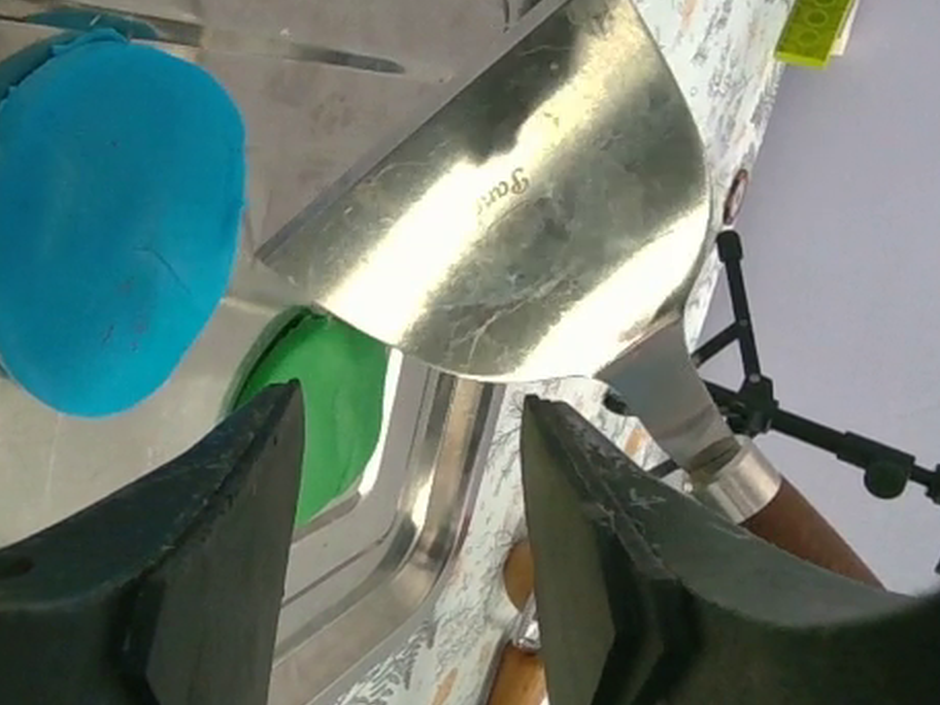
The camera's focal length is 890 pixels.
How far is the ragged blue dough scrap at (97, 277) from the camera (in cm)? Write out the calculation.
Physical size ~ 6.4 cm
Endpoints: (80, 415), (129, 41)
Size in pixels = sqrt((129 - 80)**2 + (415 - 41)**2) = 377 px
Depth = focal length * physical size / size in pixels = 890 * 6.4 / 377 = 15.1 cm
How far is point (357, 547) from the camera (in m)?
0.28
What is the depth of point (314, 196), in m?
0.20
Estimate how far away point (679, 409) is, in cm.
20.2
